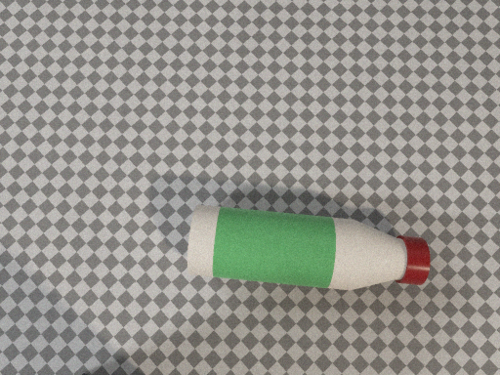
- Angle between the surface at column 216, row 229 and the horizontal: 18 degrees
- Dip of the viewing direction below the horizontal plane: 81 degrees
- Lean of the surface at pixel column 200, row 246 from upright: 79 degrees
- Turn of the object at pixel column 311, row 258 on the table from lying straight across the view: 5 degrees
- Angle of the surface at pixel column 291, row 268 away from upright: 59 degrees
